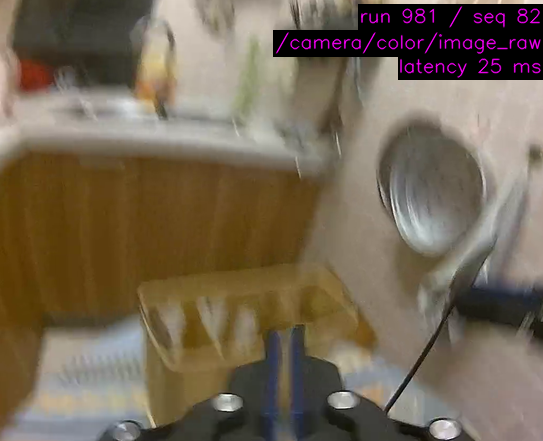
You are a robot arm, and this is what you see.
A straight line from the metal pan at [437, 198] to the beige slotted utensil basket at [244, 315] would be 57.6cm long.
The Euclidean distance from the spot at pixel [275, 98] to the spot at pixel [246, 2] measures 50.0cm.
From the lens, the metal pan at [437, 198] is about 68.1cm away.
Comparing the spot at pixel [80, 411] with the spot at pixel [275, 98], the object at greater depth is the spot at pixel [275, 98].
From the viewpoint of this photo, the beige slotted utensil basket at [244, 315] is 29.9cm away.
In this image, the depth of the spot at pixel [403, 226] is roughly 70.4cm.
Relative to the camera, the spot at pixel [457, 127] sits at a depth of 63.2cm.
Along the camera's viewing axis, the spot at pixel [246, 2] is 125.0cm out.
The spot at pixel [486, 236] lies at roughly 48.4cm from the camera.
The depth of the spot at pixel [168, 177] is 97.3cm.
